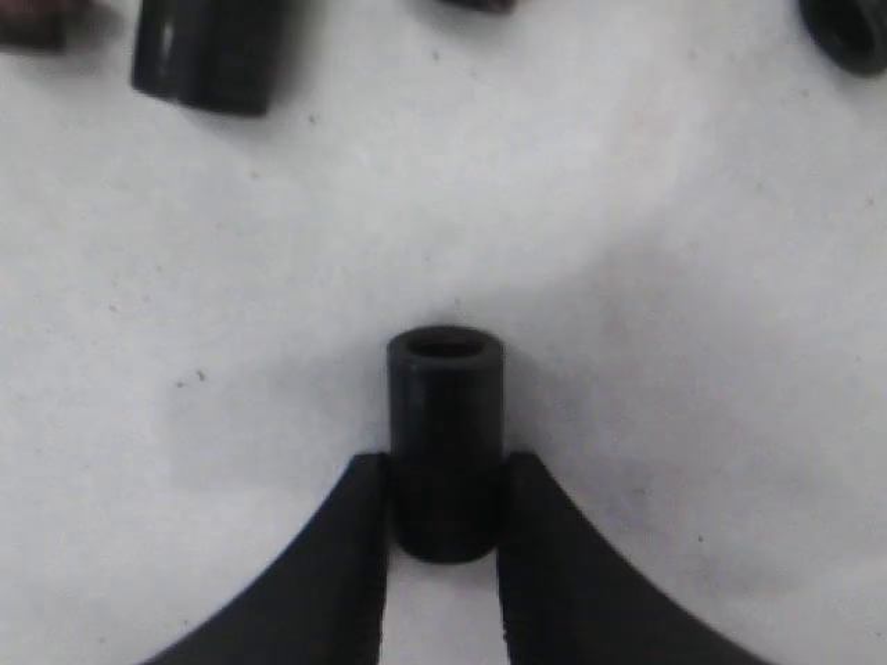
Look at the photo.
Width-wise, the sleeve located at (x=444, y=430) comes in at 18 mm.
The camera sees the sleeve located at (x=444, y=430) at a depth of 102 mm.
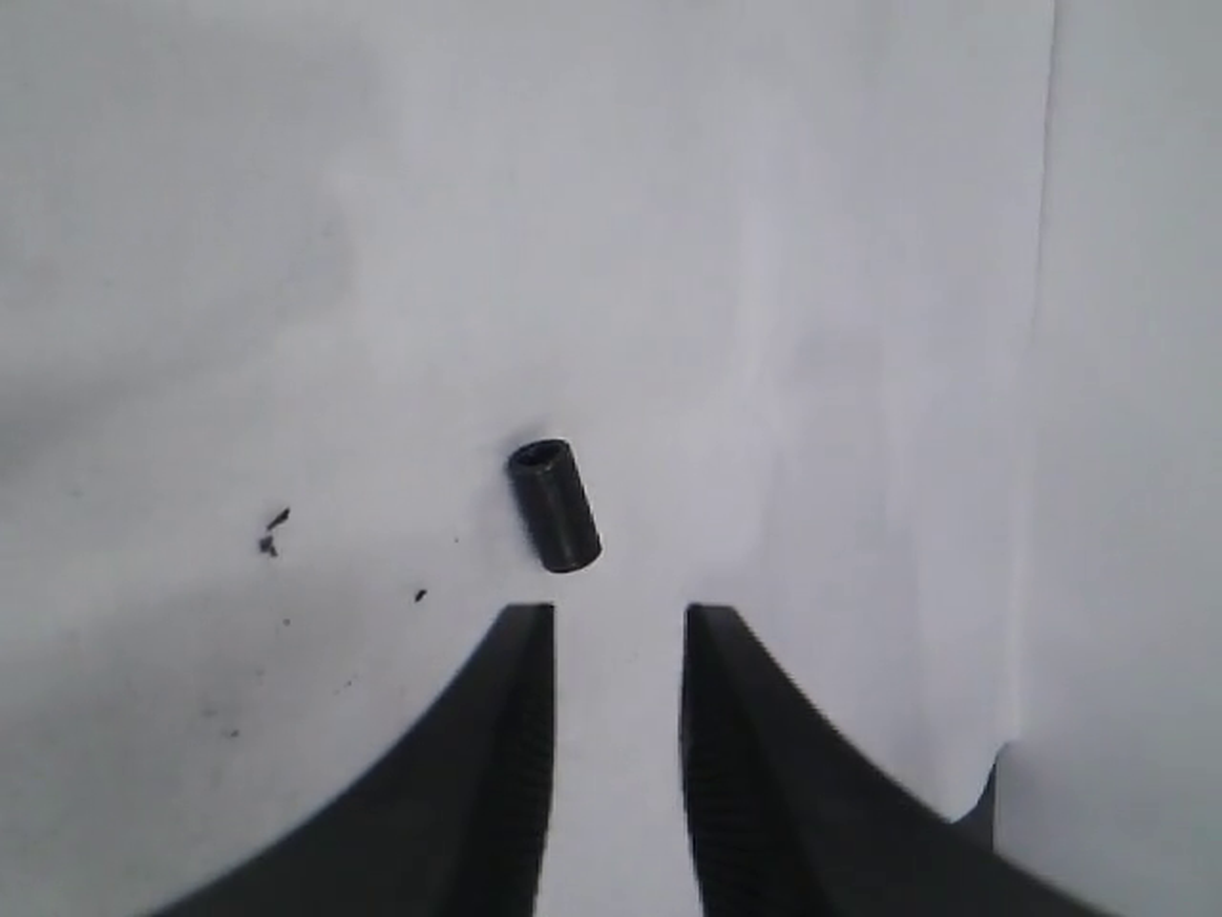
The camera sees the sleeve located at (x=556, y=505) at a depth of 245 mm.
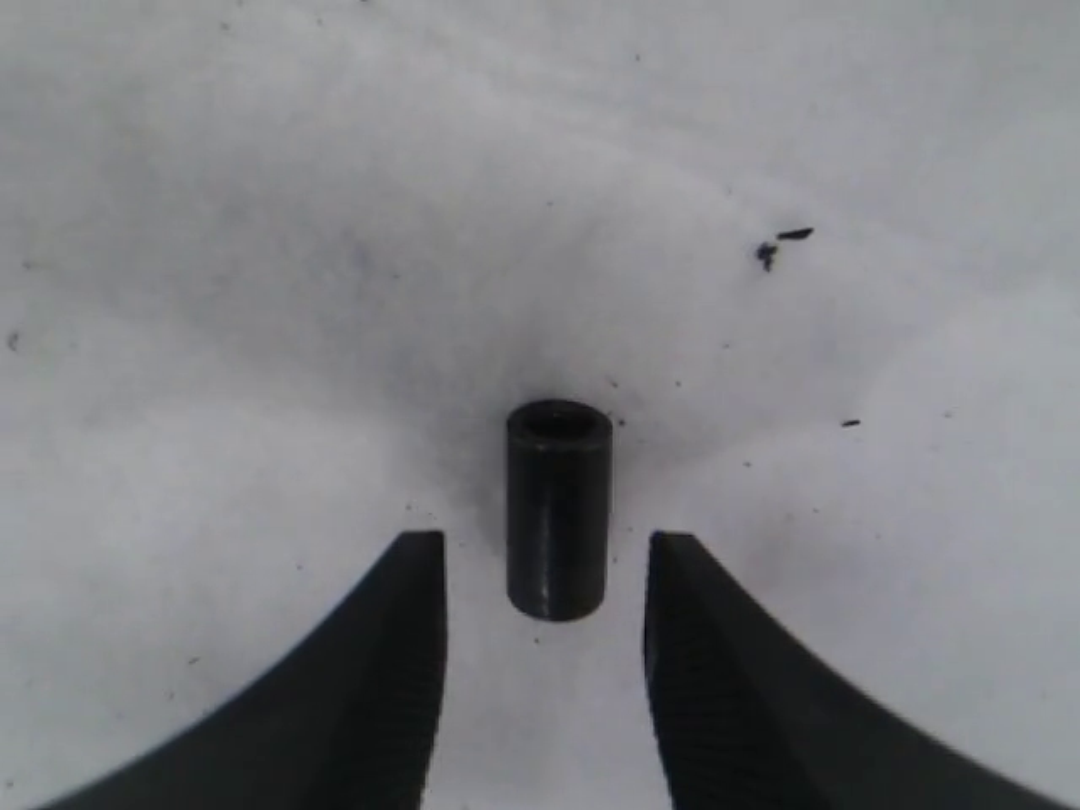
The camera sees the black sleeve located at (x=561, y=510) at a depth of 133 mm.
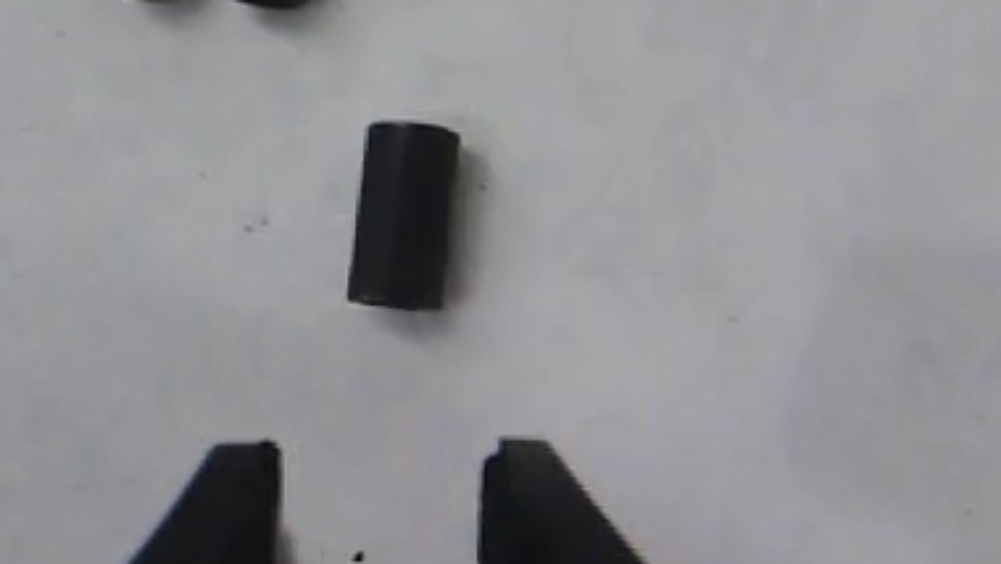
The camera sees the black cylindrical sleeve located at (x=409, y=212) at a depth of 237 mm.
